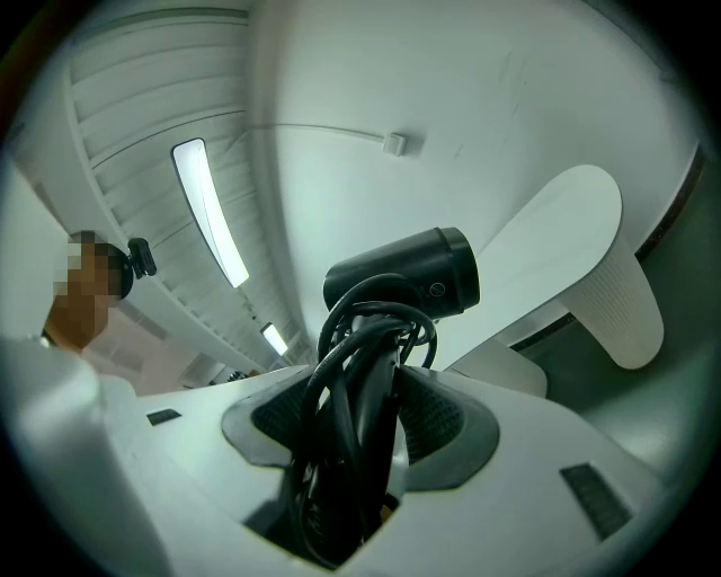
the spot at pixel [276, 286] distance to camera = 2.5 m
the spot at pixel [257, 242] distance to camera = 1.8 m
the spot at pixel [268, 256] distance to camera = 2.0 m
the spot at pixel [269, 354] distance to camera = 3.3 m
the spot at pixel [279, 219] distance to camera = 1.5 m
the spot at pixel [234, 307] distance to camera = 1.9 m
